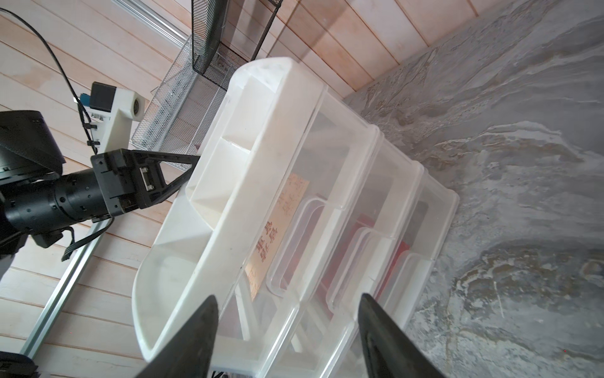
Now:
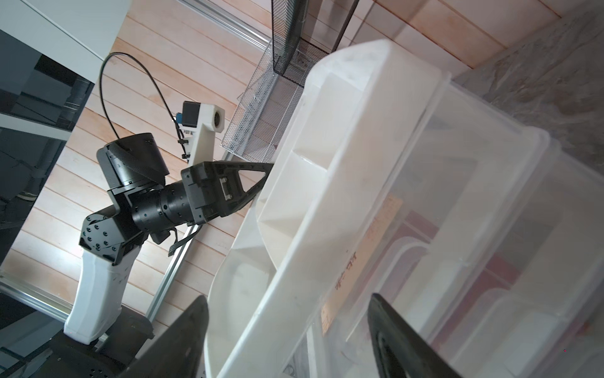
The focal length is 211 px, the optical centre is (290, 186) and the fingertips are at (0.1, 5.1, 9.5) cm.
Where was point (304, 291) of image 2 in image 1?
[237, 243]
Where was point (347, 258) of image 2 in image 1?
[266, 224]
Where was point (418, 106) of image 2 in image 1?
[310, 105]
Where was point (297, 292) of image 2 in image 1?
[231, 244]
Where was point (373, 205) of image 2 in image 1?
[284, 173]
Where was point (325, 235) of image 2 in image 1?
[251, 196]
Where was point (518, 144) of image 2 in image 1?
[366, 134]
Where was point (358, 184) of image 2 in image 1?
[274, 156]
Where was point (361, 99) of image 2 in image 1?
[274, 98]
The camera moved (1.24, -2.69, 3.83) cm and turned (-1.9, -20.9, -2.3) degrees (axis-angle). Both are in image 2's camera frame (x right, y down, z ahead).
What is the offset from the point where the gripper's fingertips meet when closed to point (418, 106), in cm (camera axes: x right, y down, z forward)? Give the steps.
Same point in image 1: (310, 105)
Lens distortion: small, but non-square pixels can throw off triangulation
Estimated depth: about 10.0 cm
Right of the camera: about 6.1 cm
Down from the camera: about -3.5 cm
Offset = (right, down, depth) - fingertips = (6.1, -3.5, 10.0) - (0.1, 5.1, 9.5) = (6.0, -8.6, 0.5) cm
Would closing now pinch that exact spot? no
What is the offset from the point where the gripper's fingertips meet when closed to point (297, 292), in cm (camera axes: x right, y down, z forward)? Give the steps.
Same point in image 1: (231, 244)
Lens distortion: small
With the camera's turn undone = (231, 244) rotated by (1.9, 20.9, 2.3) degrees = (308, 234)
Disparity in y = 234 - 292 = -58 px
Pixels from centre = 234 - 186 = 48 px
Depth = (focal length * move down - pixels from centre * move ahead) / disparity = (211 * (-2.69) - 48 * 3.83) / (-58) = (-567.59 - 183.84) / (-58) = -751.43 / (-58) = 13.0 cm
Right of the camera: about 0.4 cm
Down from the camera: about 6.1 cm
Offset = (right, down, depth) - fingertips = (0.4, 6.1, 13.0) - (0.1, 5.1, 9.5) = (0.3, 1.0, 3.5) cm
Would closing now pinch that exact spot? no
